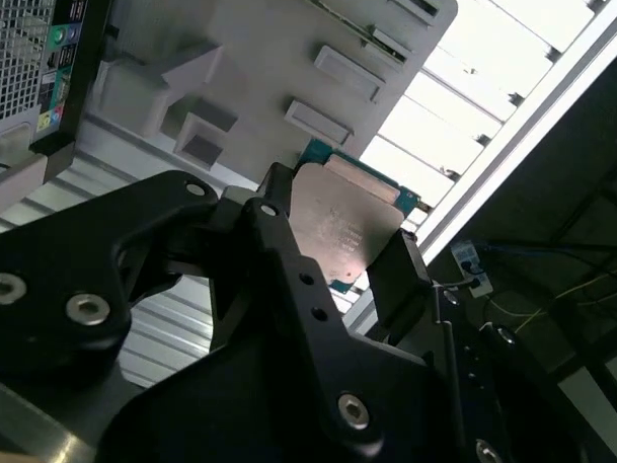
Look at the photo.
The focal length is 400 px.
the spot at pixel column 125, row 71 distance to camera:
8 inches
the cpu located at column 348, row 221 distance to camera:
6 inches
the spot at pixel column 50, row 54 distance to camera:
11 inches
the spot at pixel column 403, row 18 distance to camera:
12 inches
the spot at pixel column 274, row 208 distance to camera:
4 inches
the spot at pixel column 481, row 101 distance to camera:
13 inches
